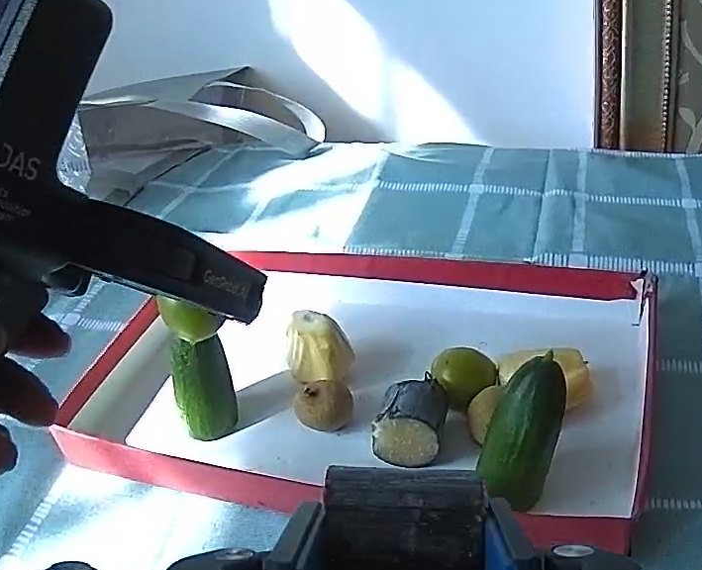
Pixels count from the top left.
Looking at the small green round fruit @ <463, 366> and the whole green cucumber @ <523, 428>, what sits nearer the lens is the whole green cucumber.
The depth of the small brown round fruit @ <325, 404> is 388 mm.
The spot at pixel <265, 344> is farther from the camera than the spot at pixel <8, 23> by 314 mm.
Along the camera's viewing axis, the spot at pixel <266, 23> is 853 mm out.
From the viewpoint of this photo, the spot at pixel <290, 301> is 507 mm away.
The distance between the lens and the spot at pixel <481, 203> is 595 mm.
